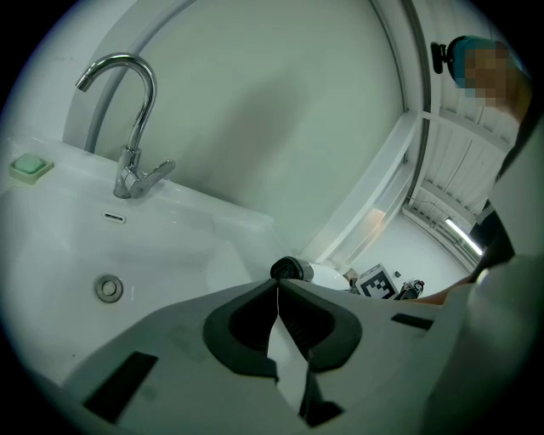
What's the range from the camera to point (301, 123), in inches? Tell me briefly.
Along the camera's viewing axis, point (301, 123) is 19.4 in out.
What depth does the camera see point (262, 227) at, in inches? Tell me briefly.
Looking through the camera, point (262, 227) is about 20.8 in away.
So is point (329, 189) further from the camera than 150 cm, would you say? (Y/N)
N
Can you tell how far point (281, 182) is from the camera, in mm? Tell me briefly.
The range from the camera to point (281, 182) is 642 mm.
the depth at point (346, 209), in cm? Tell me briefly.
Point (346, 209) sits 107.3 cm from the camera.
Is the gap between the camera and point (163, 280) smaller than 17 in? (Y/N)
Y
